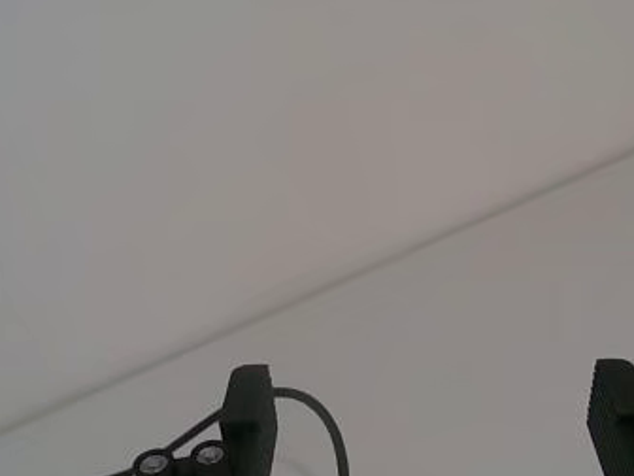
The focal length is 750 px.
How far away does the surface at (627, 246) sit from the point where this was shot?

about 0.460 meters

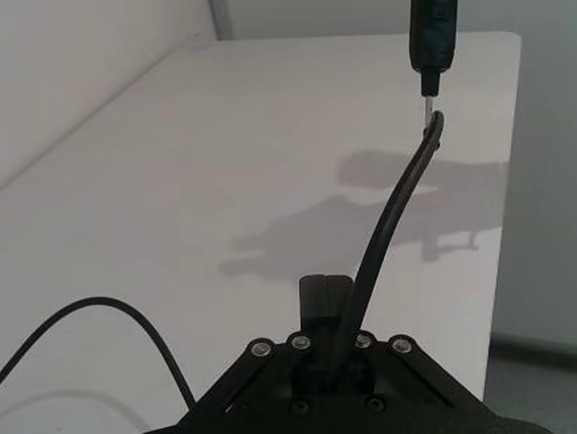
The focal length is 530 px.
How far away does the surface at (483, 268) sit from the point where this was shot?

about 0.386 meters

